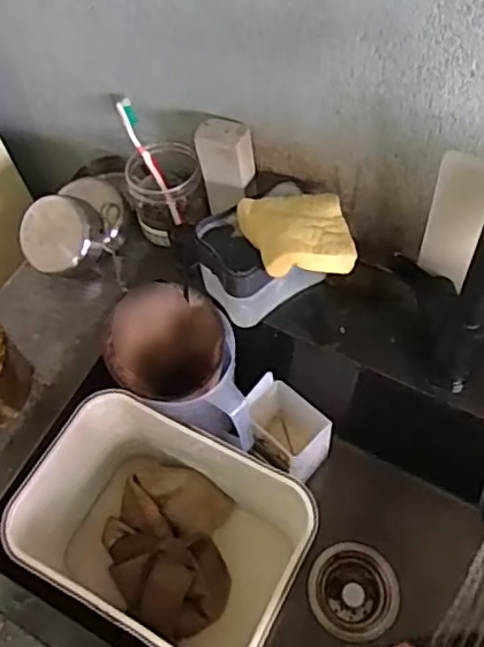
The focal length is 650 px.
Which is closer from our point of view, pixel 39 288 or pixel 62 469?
pixel 62 469

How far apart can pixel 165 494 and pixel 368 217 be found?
0.42 meters

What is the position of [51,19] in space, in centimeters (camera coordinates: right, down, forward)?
(-21.6, -34.4, 70.6)

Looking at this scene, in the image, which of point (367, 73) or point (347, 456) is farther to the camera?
point (347, 456)

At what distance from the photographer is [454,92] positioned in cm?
52.6

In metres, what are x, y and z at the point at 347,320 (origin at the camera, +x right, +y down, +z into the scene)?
(0.120, -0.005, 0.745)

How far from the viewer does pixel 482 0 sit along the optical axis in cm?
45.0

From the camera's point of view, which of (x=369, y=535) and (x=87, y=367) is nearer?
(x=87, y=367)

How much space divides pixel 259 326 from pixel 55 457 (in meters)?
0.27

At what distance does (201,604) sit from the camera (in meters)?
0.75

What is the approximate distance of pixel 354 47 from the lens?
0.53 m

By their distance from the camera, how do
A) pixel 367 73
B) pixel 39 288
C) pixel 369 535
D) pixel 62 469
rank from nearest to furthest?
pixel 367 73, pixel 62 469, pixel 39 288, pixel 369 535

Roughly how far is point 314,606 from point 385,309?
0.37 meters

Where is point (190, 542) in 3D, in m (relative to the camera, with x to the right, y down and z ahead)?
(-0.060, 0.256, 0.790)

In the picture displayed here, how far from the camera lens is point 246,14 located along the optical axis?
56.0 cm

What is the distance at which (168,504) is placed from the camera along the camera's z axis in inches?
32.45

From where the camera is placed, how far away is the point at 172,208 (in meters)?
0.79

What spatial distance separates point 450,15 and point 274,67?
0.17 meters

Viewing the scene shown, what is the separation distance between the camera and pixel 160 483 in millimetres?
822

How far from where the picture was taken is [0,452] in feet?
2.31

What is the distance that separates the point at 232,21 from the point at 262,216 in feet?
0.63

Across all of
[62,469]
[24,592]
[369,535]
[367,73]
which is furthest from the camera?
[369,535]

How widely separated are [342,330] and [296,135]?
22.5 centimetres
